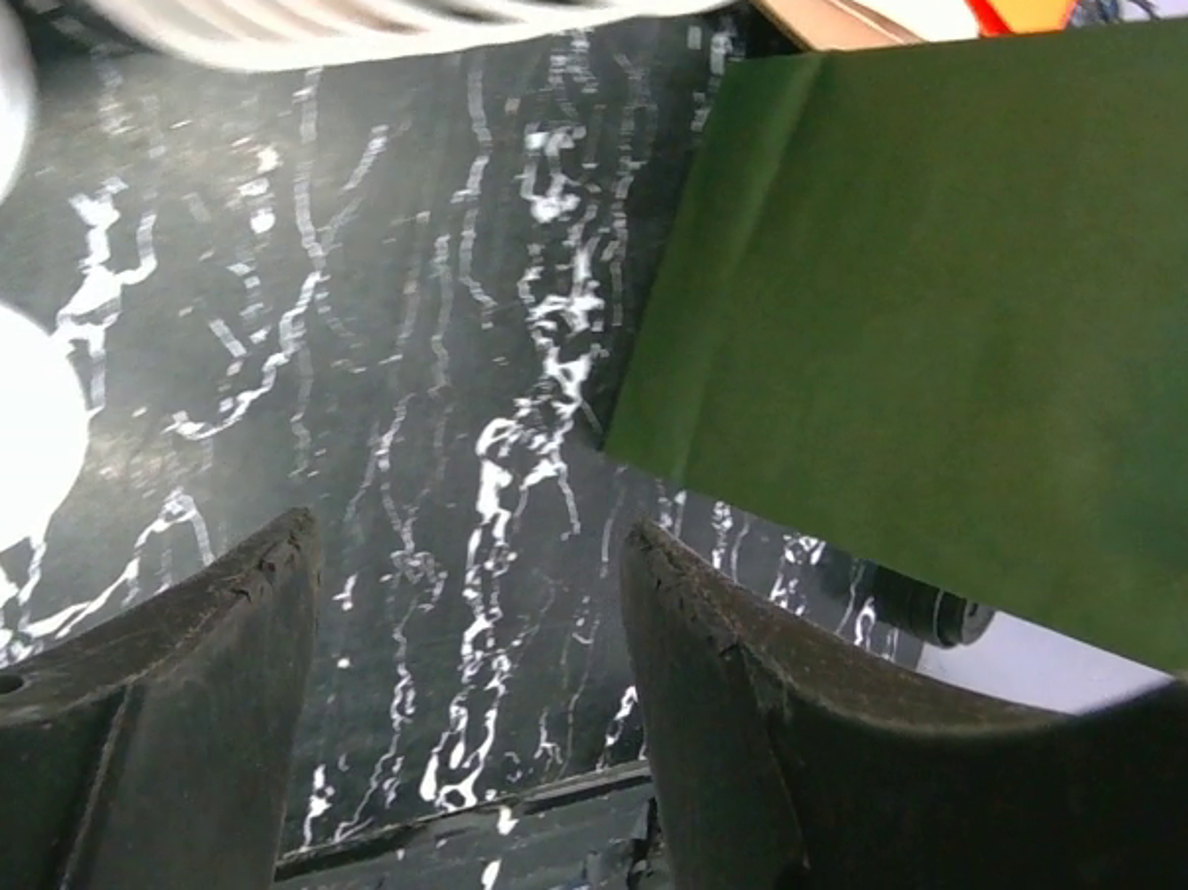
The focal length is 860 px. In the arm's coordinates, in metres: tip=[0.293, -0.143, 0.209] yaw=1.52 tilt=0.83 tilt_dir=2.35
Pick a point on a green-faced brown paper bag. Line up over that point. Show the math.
Green-faced brown paper bag: at (981, 366)
Where the gripper would land: (145, 340)
Offset right in the image ≈ 0.240 m
Offset up in the image ≈ -0.009 m
Image right, in the arm's axes = (cos(yaw), sin(yaw)) = (cos(1.52), sin(1.52)) = (0.051, 0.999)
Image up, in the arm's axes = (-sin(yaw), cos(yaw)) = (-0.999, 0.051)
Move = offset right · image right + offset up · image up = 0.240 · (0.051, 0.999) + (-0.009) · (-0.999, 0.051) = (0.021, 0.239) m
Target = tip + move = (0.293, -0.143) + (0.021, 0.239) = (0.314, 0.096) m
Length of the move = √(0.021² + 0.239²) = 0.240 m
Lined up to begin with (within 0.02 m)? 0.240 ≥ 0.02, so no
